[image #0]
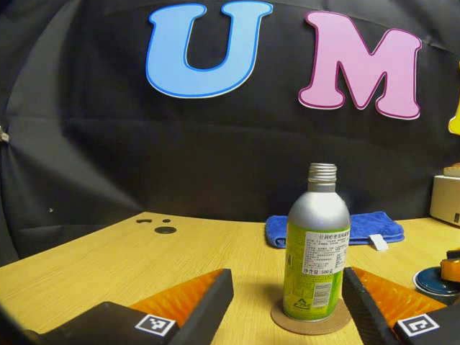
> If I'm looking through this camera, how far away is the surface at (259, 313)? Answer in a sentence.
It's 23.4 centimeters away.
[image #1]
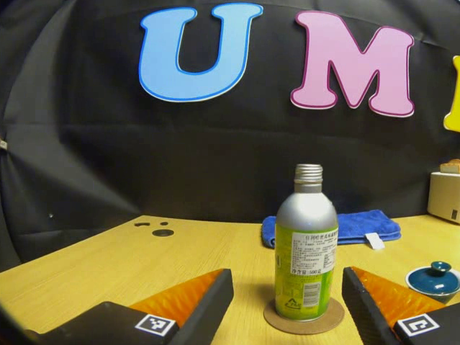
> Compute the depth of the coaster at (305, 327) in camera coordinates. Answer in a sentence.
The coaster at (305, 327) sits about 19.5 centimeters away.
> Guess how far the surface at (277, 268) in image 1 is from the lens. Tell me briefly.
Around 22.7 centimeters.
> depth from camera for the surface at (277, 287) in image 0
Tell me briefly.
29.0 centimeters, roughly.
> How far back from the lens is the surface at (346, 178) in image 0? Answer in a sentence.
The surface at (346, 178) in image 0 sits about 55.1 centimeters away.
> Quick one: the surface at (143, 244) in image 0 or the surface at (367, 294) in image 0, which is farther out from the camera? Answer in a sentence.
The surface at (143, 244) in image 0 sits farther back.
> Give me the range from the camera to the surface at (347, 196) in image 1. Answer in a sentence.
The camera is 56.5 centimeters from the surface at (347, 196) in image 1.
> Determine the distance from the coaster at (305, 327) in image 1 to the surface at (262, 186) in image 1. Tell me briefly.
Estimated: 42.4 centimeters.
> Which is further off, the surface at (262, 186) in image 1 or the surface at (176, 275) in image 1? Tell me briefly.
The surface at (262, 186) in image 1.
